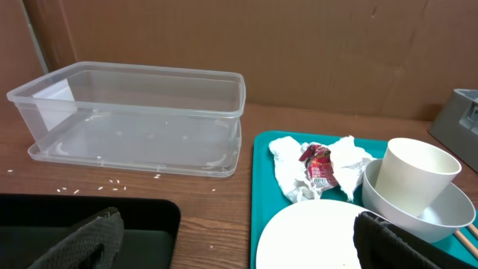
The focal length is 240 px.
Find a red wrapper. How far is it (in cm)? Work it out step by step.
Position in the image: (316, 156)
Edge pixels: (307, 173), (330, 161)
Size in the image = √((330 − 307)² + (173 − 161)²) = 26 px
Physical size ≈ 4.0 cm
Distance = focal length × physical size ÷ size in the image = 240 × 4.0 ÷ 26 = 36.9 cm
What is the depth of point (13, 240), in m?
0.249
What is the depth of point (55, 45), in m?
0.582
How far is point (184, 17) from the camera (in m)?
0.526
